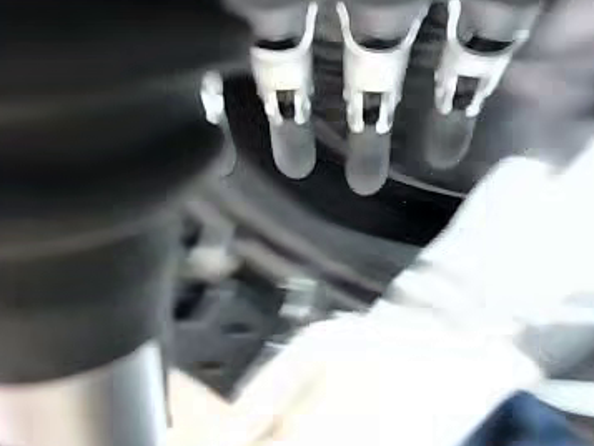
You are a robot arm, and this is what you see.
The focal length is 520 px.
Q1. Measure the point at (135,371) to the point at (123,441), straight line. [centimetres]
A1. Around 1.2 cm.

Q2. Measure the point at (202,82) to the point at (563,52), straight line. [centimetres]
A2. Around 19.6 cm.

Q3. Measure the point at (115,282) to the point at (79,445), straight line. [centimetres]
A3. Around 2.6 cm.

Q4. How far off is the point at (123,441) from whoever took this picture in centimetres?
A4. Around 7.5 cm.

